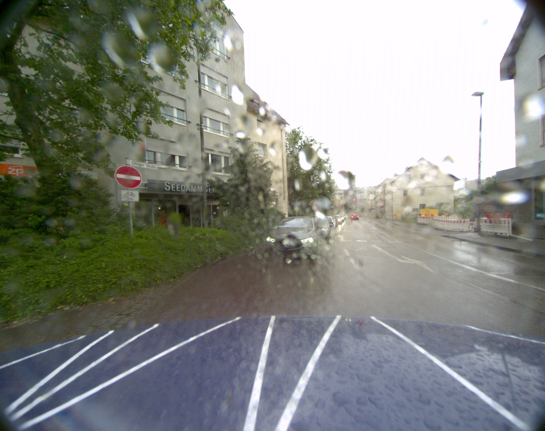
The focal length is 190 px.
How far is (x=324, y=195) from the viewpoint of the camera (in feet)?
110

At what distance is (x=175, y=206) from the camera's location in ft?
43.8

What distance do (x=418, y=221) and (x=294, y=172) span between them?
18256mm

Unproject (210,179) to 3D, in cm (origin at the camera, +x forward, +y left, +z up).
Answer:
(1050, 331, 195)

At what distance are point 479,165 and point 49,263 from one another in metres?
22.2

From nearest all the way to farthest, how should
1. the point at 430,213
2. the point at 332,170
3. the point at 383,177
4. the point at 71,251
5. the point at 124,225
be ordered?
the point at 71,251 < the point at 124,225 < the point at 430,213 < the point at 332,170 < the point at 383,177

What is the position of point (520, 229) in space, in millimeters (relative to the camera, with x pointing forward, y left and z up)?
(10466, -13579, -746)

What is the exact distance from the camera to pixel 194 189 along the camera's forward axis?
37.4ft

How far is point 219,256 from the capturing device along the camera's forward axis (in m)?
6.56

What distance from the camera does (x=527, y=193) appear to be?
10.1m

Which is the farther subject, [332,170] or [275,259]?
[332,170]

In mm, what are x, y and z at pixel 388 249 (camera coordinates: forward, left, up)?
(9199, -5568, -1606)

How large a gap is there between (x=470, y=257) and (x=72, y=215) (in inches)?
502

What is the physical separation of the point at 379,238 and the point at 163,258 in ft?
43.0

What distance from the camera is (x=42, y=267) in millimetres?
3709

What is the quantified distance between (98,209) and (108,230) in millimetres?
712

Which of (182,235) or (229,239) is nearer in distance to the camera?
(182,235)

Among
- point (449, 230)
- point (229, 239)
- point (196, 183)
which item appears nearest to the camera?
point (229, 239)

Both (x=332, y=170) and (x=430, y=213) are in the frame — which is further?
(x=332, y=170)

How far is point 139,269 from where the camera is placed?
14.2ft

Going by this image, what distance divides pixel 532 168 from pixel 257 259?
540 inches

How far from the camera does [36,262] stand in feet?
12.6

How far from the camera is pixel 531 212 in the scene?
31.9 feet
